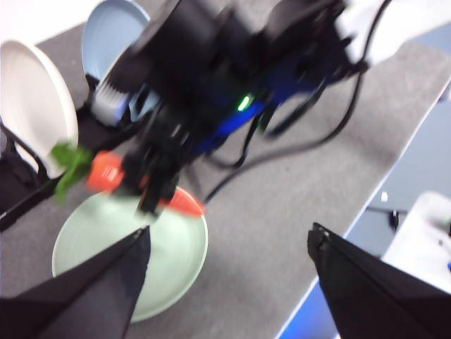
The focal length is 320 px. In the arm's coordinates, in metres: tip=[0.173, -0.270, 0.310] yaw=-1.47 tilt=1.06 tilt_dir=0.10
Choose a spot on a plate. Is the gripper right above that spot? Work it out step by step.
Plate: pixel (168, 248)
Going straight down, the gripper lands: below the picture
Gap right in the picture ~ -0.087 m
Gap up in the picture ~ 0.140 m
Picture right, in the arm's axes = (cos(yaw), sin(yaw)) = (cos(-1.47), sin(-1.47)) = (0.101, -0.995)
Picture up, in the arm's axes = (-sin(yaw), cos(yaw)) = (0.995, 0.101)
Move = gap right * picture right + gap up * picture up = -0.087 * (0.101, -0.995) + 0.140 * (0.995, 0.101) = (0.131, 0.101) m
New position = tip + move = (0.173, -0.270) + (0.131, 0.101) = (0.304, -0.169) m
Distance to move = sqrt(0.131**2 + 0.101**2) = 0.165 m
Lined up (within 0.02 m)? 0.165 >= 0.02, so no
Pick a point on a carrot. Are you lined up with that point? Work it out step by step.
Carrot: pixel (113, 174)
Going straight down, the gripper lands: below the picture
Gap right in the picture ~ -0.109 m
Gap up in the picture ~ 0.125 m
Picture right, in the arm's axes = (cos(yaw), sin(yaw)) = (cos(-1.47), sin(-1.47)) = (0.101, -0.995)
Picture up, in the arm's axes = (-sin(yaw), cos(yaw)) = (0.995, 0.101)
Move = gap right * picture right + gap up * picture up = -0.109 * (0.101, -0.995) + 0.125 * (0.995, 0.101) = (0.113, 0.121) m
New position = tip + move = (0.173, -0.270) + (0.113, 0.121) = (0.286, -0.149) m
Distance to move = sqrt(0.113**2 + 0.121**2) = 0.166 m
Lined up (within 0.02 m)? 0.166 >= 0.02, so no
